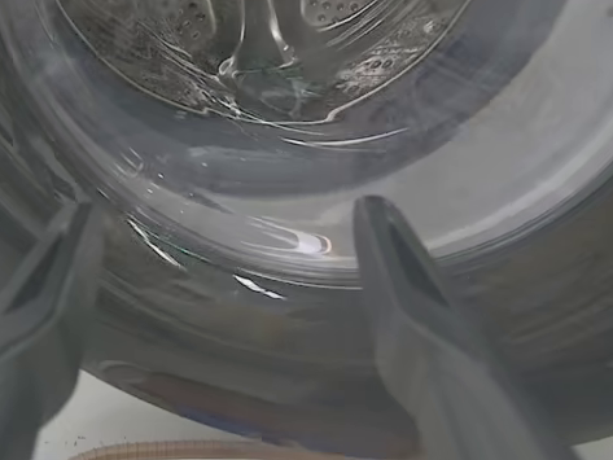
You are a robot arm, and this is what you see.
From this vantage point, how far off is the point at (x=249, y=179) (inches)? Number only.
16.0
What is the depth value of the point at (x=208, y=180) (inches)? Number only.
15.6
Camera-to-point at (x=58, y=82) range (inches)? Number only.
14.0
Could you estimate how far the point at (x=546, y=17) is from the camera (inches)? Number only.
14.8
